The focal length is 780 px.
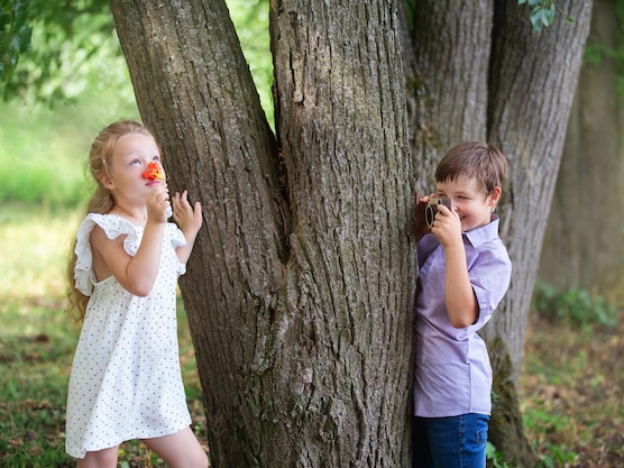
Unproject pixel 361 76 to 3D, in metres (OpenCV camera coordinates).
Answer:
(0.19, -0.60, 2.98)

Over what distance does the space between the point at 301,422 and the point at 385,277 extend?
24.6 inches

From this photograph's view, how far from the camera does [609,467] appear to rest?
450 centimetres

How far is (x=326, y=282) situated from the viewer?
2912 millimetres

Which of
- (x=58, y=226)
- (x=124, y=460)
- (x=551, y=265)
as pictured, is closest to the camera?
(x=124, y=460)

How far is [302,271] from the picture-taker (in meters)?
2.91

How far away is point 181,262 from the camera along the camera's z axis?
2.93 metres

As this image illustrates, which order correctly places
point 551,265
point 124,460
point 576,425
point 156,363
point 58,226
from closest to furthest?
point 156,363
point 124,460
point 576,425
point 551,265
point 58,226

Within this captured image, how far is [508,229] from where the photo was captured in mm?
4182

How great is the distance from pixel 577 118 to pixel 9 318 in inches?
265

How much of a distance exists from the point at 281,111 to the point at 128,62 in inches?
24.6

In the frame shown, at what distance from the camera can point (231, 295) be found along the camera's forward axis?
2970mm

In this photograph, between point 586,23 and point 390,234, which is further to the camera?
point 586,23

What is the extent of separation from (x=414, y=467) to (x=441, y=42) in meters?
2.14

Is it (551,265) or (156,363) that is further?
(551,265)

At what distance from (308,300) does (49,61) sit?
440 cm

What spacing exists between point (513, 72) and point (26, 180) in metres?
13.2

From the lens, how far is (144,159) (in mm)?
2775

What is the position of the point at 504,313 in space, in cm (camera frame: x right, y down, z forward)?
(104, 43, 420)

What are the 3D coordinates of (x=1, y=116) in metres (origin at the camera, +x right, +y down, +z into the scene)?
(-5.16, -1.96, 13.00)

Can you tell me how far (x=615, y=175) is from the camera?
942cm

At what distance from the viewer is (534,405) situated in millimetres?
5993

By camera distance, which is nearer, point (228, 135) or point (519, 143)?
point (228, 135)
